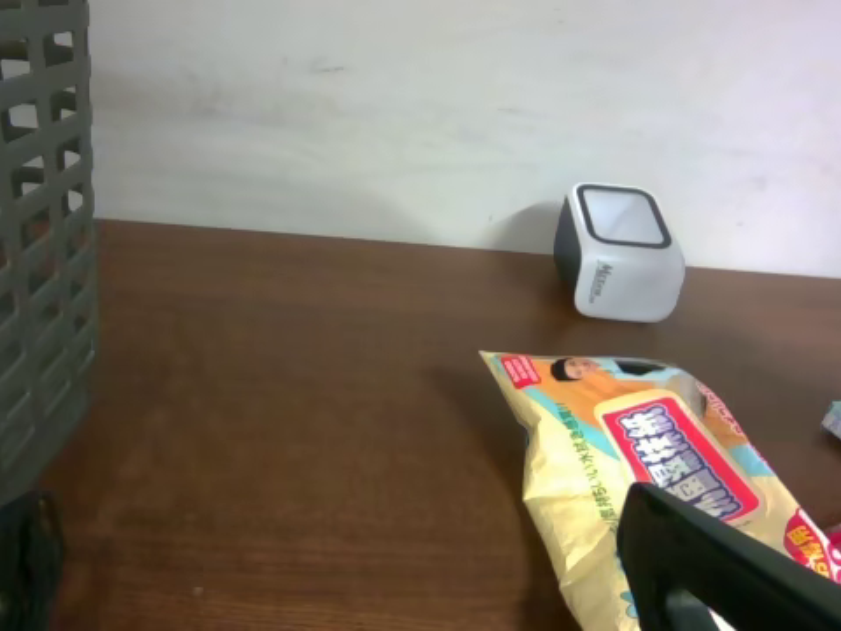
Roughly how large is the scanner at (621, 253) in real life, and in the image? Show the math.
Real size ≈ 11.7 cm
Edge pixels: (554, 245), (684, 261)
Size in pixels = √((684 - 554)² + (261 - 245)²) = 131 px
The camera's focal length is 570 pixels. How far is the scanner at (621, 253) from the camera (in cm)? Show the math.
Distance from the camera = focal length · real size / size in pixels = 570 · 11.7 / 131 = 50.9 cm
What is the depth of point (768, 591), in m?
0.065
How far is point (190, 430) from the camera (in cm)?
35.7
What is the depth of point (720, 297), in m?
0.568
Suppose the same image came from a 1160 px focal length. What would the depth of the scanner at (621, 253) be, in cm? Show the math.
Distance from the camera = focal length · real size / size in pixels = 1160 · 11.7 / 131 = 103.6 cm
